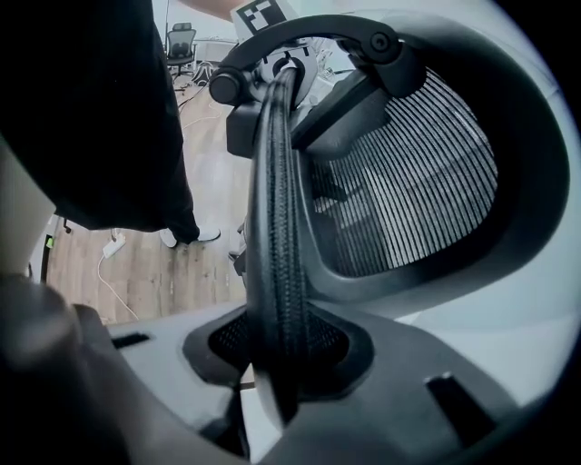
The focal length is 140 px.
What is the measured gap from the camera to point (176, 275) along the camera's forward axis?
80.5 centimetres

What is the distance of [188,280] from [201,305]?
0.208 metres

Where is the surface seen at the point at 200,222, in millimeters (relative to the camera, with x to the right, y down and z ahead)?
(-720, -60, 994)

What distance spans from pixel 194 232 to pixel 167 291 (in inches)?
19.40

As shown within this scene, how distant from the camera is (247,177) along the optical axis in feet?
4.239

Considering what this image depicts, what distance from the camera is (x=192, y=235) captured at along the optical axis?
0.828 meters

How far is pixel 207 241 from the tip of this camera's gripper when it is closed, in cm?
107.3

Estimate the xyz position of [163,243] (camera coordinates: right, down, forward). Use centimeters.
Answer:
(-96.6, 10.4, 83.6)

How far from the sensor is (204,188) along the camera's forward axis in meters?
1.098

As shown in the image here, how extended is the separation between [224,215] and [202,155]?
75.9 cm

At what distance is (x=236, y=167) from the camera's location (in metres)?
1.288

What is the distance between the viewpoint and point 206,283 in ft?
2.853

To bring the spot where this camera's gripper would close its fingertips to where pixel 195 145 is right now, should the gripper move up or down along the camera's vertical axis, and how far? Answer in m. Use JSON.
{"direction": "up", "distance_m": 0.993}

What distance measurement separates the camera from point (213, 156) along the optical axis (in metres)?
1.235

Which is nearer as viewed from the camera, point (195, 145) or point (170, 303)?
point (170, 303)

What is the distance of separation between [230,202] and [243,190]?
0.180 m

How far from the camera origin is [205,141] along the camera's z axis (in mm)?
1265

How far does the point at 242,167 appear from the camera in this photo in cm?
131.5

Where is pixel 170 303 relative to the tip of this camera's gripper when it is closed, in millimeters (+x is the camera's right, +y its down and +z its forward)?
(-841, 470, 615)

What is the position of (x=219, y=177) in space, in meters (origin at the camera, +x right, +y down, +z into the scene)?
(-0.671, -0.507, 1.183)

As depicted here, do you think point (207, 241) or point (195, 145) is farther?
point (195, 145)

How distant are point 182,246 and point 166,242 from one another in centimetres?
13.6

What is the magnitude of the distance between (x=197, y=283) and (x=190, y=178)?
938 mm
